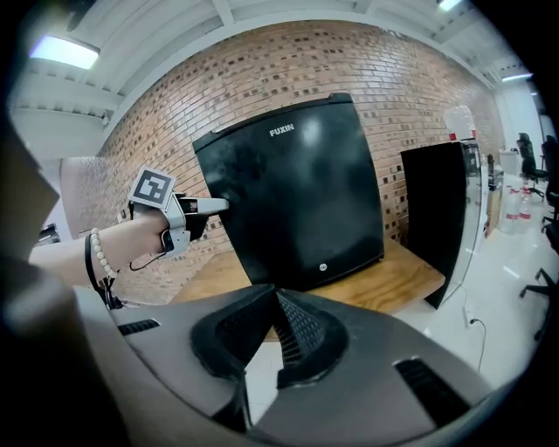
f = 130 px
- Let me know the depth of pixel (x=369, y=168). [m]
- 0.280 m
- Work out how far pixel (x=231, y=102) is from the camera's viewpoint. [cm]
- 71.7 cm
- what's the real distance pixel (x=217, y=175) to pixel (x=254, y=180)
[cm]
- 9.2 cm
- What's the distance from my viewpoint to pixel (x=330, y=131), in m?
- 0.257 m
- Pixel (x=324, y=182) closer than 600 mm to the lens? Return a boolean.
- true
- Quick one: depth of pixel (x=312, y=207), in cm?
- 29.7 cm
